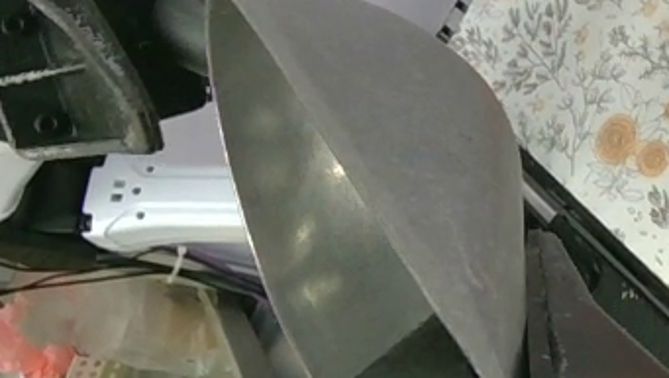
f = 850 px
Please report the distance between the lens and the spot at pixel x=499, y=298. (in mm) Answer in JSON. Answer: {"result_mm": 105}
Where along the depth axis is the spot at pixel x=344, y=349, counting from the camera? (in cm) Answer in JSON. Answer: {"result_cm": 17.8}
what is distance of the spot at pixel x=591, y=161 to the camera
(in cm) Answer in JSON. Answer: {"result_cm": 61.9}
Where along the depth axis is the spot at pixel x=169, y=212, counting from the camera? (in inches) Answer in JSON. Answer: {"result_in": 24.3}
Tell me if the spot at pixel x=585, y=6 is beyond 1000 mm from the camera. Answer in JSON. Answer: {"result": false}
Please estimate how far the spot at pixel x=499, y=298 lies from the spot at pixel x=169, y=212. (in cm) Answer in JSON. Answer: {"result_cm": 52.7}
